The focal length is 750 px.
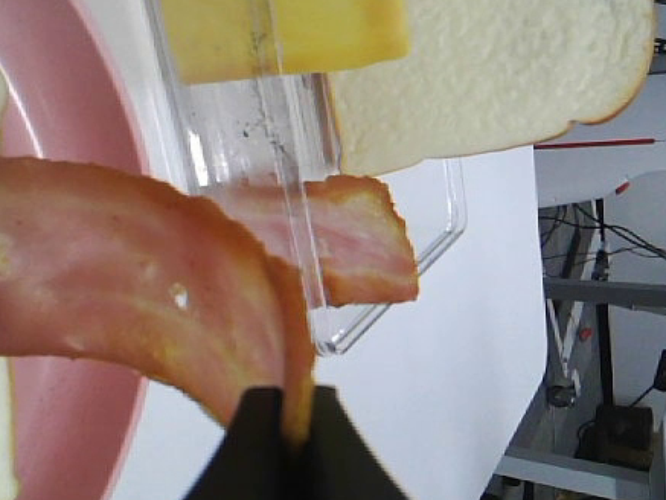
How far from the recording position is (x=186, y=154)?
0.868ft

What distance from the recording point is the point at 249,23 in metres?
0.226

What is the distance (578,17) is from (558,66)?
19 mm

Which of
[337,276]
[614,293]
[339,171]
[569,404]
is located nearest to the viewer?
[337,276]

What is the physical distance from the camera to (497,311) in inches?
22.45

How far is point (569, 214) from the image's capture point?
3342 mm

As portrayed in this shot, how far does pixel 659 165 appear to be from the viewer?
1.663 m

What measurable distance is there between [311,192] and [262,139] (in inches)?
0.93

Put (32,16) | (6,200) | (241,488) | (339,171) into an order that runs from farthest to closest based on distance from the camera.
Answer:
(339,171) → (32,16) → (6,200) → (241,488)

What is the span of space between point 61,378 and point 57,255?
81 millimetres

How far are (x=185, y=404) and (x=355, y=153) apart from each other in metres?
0.134

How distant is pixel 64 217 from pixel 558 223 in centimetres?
326.5

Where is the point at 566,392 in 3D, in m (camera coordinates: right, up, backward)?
(0.996, -0.611, -3.325)

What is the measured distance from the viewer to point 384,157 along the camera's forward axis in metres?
0.334

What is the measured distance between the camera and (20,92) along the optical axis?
188 mm

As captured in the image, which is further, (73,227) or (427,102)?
(427,102)

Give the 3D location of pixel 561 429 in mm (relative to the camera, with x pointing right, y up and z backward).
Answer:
(1030, -811, -3512)

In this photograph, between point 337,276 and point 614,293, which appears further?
point 614,293

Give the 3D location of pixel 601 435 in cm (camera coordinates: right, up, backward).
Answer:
(125.9, -87.2, -367.4)

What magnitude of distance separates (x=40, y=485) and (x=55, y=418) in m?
0.018

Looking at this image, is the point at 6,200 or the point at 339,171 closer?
the point at 6,200

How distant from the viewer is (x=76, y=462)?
20.1cm

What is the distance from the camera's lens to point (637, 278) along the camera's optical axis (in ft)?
11.684
